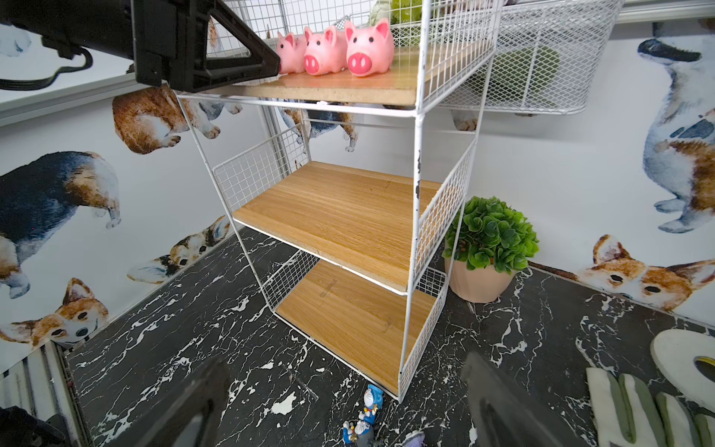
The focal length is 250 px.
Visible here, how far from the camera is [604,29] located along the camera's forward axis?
28.1 cm

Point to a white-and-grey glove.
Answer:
(637,406)

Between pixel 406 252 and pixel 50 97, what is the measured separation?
0.680 metres

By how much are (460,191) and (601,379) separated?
0.343 metres

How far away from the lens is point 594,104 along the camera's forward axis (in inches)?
14.92

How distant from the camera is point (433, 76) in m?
0.149

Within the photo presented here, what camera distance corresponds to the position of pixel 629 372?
0.377 metres

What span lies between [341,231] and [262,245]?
18.35 inches

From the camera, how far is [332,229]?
0.323 m

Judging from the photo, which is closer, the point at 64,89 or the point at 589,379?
the point at 589,379

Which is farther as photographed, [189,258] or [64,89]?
[189,258]

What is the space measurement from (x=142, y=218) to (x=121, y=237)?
0.061 m

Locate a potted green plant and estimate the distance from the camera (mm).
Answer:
[488,239], 389 mm

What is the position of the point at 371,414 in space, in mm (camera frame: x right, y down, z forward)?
(35, 258, 367)

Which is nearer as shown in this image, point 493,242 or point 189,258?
point 493,242

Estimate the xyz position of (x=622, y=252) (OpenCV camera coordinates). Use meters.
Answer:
(0.499, 0.044, 0.452)

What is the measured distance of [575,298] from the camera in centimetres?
47.1

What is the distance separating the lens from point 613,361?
1.282 feet

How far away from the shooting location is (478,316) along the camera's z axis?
47.4cm
